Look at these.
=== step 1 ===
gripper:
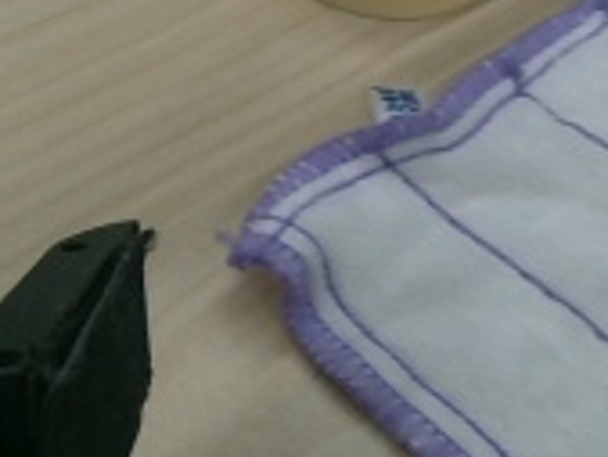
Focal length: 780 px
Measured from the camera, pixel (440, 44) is 19.4 centimeters away.
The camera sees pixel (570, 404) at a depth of 14.6 centimeters.
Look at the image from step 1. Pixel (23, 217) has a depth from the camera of 15.6 centimeters.
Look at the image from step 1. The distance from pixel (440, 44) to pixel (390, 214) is 5.4 centimeters.
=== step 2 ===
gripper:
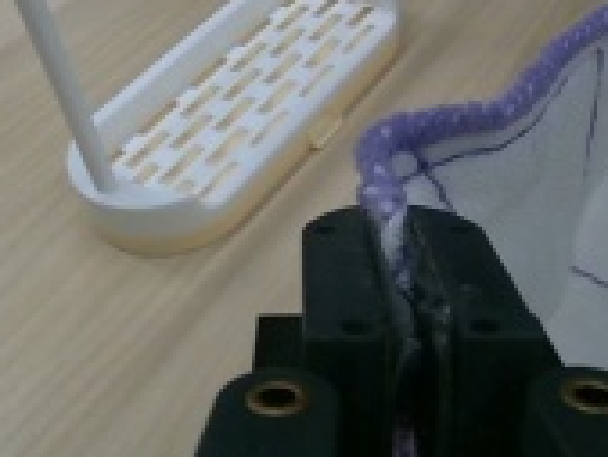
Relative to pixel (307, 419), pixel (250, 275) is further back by 19.5 centimeters.
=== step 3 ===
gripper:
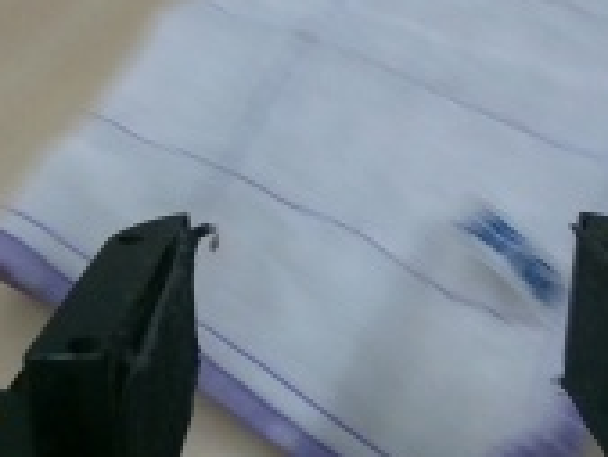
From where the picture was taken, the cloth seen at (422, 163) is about 18.7 centimeters away.
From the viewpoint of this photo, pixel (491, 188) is 18.2 centimeters away.
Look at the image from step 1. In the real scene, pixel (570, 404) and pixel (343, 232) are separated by 5.5 centimeters, point to point.
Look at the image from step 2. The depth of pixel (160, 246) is 27.0 centimeters.
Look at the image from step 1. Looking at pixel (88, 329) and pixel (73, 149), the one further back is pixel (73, 149).
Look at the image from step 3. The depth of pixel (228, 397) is 15.9 centimeters.
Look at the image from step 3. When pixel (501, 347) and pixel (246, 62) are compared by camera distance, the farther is pixel (246, 62).
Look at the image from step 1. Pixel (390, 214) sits 16.5 centimeters from the camera.
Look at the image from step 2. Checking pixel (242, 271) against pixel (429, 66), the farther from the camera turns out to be pixel (429, 66).
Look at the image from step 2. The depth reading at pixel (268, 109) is 30.5 centimeters.
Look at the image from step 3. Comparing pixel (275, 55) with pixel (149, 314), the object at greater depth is pixel (275, 55).
